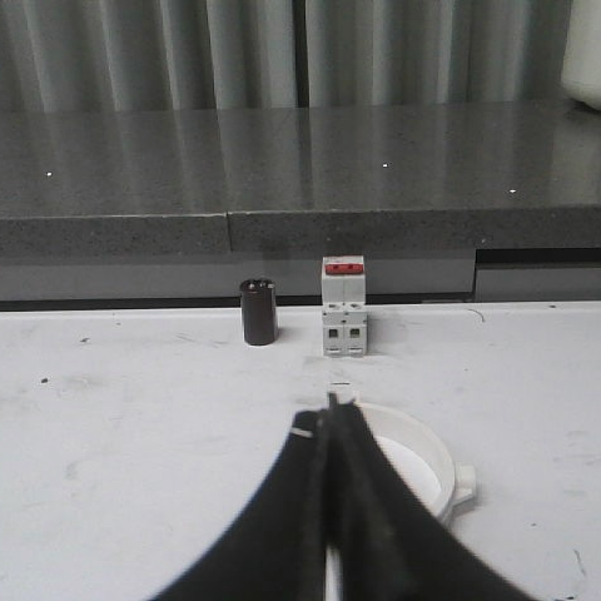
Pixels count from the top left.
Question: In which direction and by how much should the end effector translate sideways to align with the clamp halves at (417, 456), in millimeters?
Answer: 58 mm to the right

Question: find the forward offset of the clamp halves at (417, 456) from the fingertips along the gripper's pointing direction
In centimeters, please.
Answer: Approx. 23.6 cm

